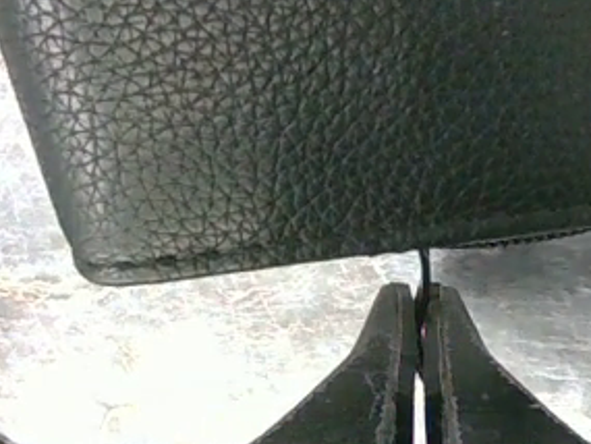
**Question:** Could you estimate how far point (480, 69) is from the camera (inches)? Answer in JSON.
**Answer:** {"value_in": 4.0}

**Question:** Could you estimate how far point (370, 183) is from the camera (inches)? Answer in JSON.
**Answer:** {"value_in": 4.3}

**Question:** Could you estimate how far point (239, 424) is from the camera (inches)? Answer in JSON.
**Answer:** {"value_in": 8.2}

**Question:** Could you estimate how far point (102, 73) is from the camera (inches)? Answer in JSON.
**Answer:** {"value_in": 4.4}

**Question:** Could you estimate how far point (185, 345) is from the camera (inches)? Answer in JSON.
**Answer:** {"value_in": 8.3}

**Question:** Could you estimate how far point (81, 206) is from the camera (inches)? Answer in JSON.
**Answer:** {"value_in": 4.6}

